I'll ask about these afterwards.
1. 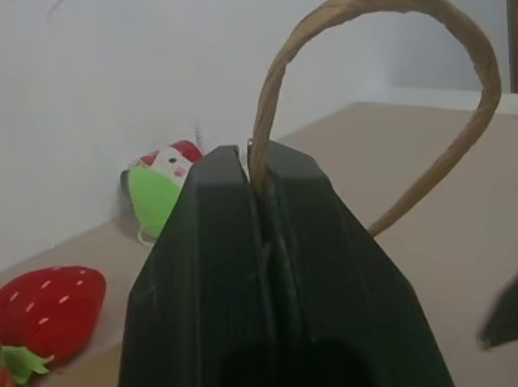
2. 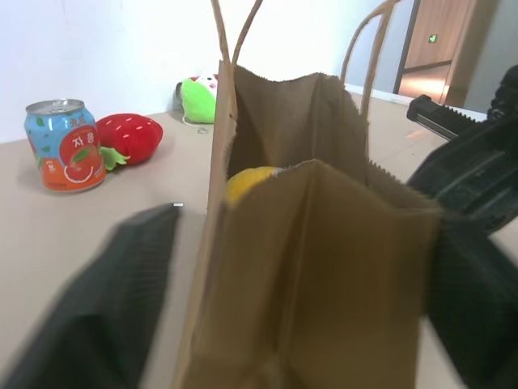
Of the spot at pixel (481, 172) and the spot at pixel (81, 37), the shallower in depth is the spot at pixel (481, 172).
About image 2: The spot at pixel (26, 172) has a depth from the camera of 384 mm.
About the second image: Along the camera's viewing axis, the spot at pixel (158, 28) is 546 mm out.
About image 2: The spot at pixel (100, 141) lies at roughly 378 mm from the camera.
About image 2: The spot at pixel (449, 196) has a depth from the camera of 108 mm.
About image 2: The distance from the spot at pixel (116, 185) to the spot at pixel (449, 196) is 347 mm.
